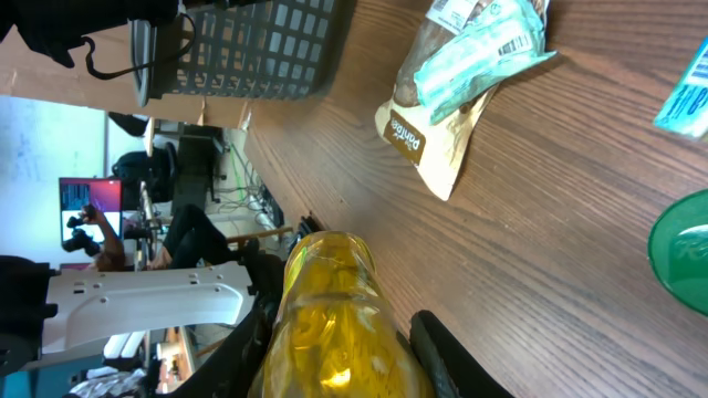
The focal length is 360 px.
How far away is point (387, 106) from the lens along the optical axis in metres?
0.442

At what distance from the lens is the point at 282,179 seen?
0.758 metres

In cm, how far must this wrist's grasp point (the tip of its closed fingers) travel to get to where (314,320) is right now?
2.0

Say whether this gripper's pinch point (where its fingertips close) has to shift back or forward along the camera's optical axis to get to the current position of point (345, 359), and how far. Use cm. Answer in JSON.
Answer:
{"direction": "back", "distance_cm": 2.4}

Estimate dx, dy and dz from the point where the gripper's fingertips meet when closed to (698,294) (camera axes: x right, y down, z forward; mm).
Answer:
(169, 13, 78)

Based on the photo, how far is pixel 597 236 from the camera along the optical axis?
0.281 m

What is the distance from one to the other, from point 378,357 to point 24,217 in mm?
4564

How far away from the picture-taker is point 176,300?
15.40 inches

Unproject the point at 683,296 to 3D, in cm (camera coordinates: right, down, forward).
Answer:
(16.5, 5.0, 17.7)

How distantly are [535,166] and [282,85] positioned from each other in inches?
14.81

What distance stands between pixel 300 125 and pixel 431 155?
377 millimetres

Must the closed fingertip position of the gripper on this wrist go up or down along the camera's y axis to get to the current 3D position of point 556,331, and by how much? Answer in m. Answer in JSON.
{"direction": "down", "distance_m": 0.080}

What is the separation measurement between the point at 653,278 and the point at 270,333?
28.7 centimetres

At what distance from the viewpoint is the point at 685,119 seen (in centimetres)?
20.3

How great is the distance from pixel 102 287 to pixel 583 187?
1.481 feet

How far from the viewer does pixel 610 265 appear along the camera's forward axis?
0.274 meters

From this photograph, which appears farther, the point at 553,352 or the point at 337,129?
the point at 337,129

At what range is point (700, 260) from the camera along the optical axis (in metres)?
0.172

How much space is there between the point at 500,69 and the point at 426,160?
0.118 metres

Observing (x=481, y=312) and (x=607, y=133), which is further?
(x=481, y=312)

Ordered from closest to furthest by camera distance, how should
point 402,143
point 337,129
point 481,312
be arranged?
point 481,312 → point 402,143 → point 337,129

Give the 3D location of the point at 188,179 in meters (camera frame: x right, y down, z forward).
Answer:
(-1.579, -0.168, 3.482)

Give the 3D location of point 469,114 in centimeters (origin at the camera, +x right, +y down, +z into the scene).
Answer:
(12.1, -8.4, 36.6)

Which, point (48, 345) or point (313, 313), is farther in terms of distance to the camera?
point (48, 345)

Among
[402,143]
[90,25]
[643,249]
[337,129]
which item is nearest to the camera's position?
[90,25]

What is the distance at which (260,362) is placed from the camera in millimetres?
86

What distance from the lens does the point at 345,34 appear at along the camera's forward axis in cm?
57.1
